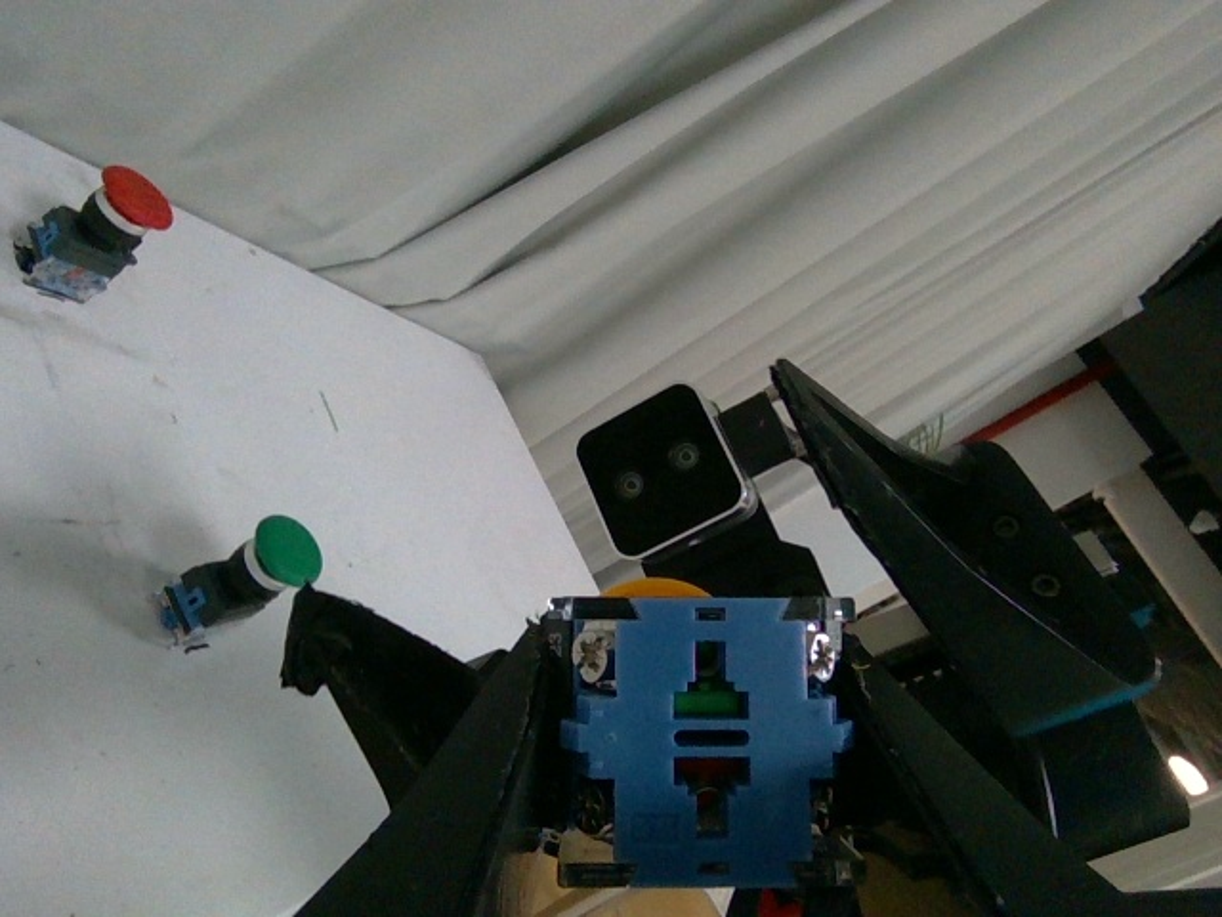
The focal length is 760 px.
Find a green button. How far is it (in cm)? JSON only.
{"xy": [287, 549], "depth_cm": 35.7}
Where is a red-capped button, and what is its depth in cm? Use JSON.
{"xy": [134, 195], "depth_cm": 39.5}
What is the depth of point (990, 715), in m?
0.146
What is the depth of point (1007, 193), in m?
1.042
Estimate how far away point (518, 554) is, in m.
0.773
